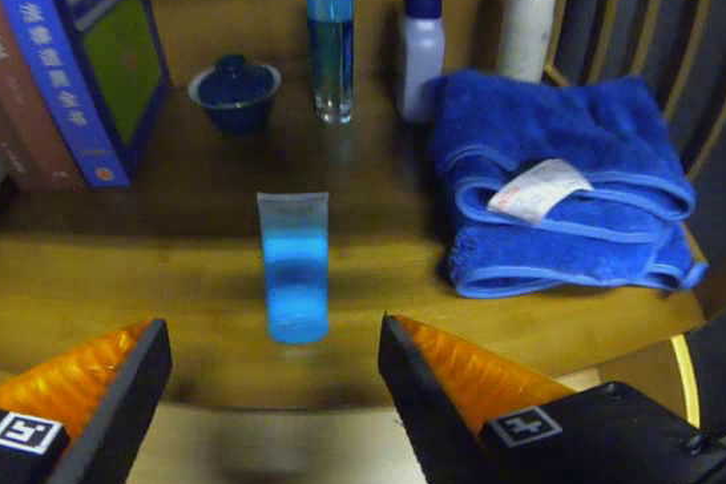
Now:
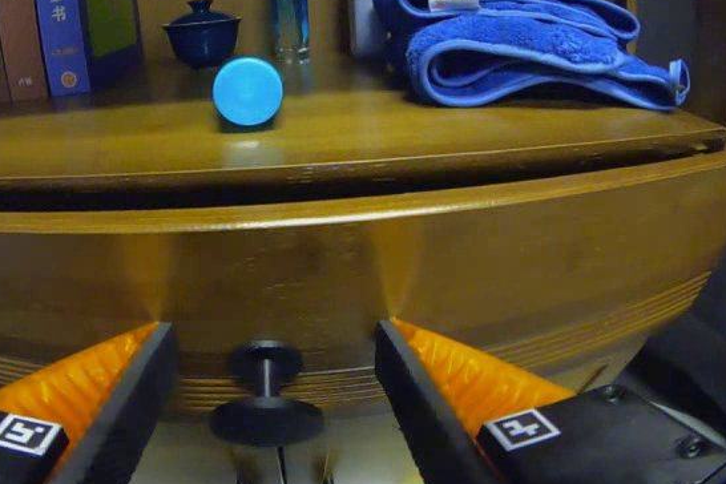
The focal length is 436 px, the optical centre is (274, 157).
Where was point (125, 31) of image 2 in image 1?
[149, 75]
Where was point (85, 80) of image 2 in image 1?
[121, 173]
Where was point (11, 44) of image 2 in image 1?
[33, 142]
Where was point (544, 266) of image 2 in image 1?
hidden
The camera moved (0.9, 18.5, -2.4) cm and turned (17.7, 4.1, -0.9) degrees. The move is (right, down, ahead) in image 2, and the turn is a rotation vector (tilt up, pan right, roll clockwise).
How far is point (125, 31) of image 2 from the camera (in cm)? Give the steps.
Match in image 1: (149, 75)
Lens distortion: too large to triangulate
Depth by eye ~ 41.3 cm
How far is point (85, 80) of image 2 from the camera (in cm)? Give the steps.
Match in image 1: (121, 173)
Lens distortion: too large to triangulate
Depth by eye ~ 32.5 cm
